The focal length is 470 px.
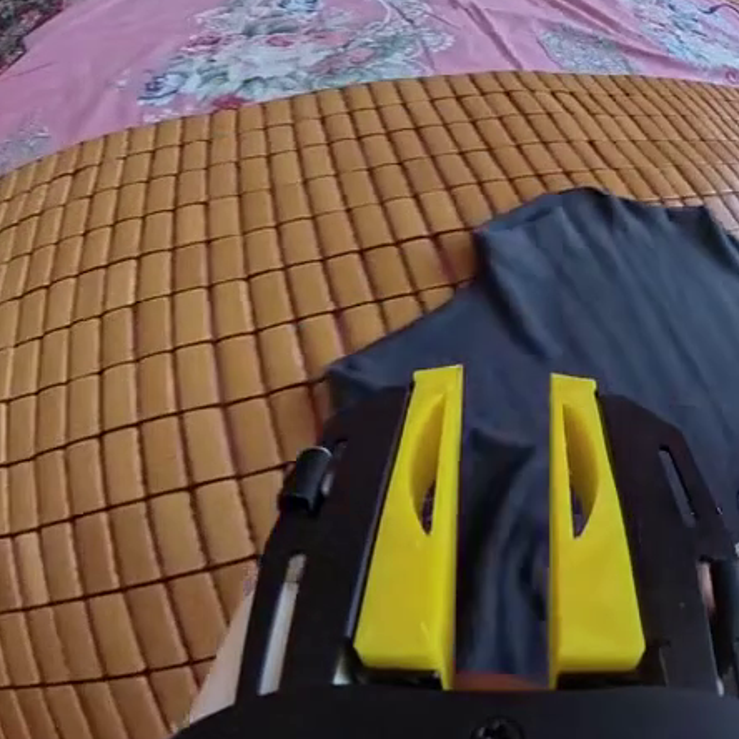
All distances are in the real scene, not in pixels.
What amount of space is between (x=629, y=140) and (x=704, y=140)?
10.5 centimetres

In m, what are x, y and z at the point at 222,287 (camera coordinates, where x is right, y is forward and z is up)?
(-0.093, 0.289, 0.049)

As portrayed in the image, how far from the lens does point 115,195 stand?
1.103 feet

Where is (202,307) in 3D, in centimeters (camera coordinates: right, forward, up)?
(-10.3, 28.3, 3.7)

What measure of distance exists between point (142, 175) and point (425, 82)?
0.260 meters

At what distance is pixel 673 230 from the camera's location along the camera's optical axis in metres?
0.295

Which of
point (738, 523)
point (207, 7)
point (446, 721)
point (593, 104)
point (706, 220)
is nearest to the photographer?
point (446, 721)

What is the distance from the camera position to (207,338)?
27.2cm

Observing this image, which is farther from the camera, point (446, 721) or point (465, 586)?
point (465, 586)

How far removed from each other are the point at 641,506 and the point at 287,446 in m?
0.193

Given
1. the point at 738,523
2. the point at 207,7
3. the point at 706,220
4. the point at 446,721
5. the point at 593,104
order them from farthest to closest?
1. the point at 207,7
2. the point at 593,104
3. the point at 706,220
4. the point at 738,523
5. the point at 446,721

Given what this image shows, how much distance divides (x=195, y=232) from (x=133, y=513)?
0.183 meters

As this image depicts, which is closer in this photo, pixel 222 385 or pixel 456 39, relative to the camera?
pixel 222 385

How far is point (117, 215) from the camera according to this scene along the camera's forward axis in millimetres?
325

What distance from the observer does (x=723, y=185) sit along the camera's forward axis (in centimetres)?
32.6

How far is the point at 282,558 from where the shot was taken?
0.263 feet

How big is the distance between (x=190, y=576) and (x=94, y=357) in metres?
0.142

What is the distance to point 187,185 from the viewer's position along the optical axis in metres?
0.337

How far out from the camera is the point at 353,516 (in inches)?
3.29

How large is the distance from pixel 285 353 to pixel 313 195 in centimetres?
12.7

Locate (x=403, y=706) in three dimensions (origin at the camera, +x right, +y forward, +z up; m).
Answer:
(0.002, 0.050, -0.042)

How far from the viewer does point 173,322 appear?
0.279m

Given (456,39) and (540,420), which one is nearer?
(540,420)
